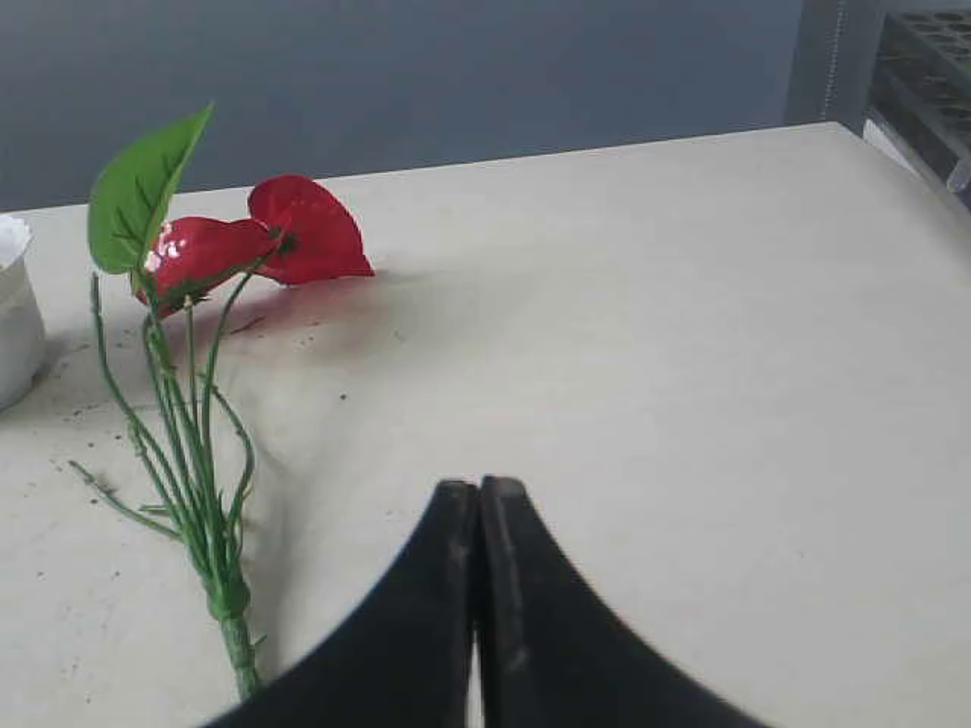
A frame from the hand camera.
the flower located at 322,249 horizontal offset from tool tip = Left by 11 cm
the flower located at 322,249 forward distance from tips along the gripper's axis = 42 cm
